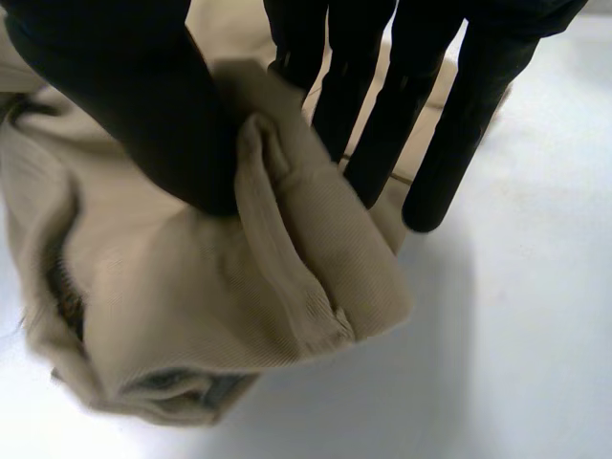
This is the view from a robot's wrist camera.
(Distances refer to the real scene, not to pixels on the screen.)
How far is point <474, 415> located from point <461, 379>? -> About 0.023 meters.
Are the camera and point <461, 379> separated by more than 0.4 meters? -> No.
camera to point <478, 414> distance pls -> About 0.245 meters.
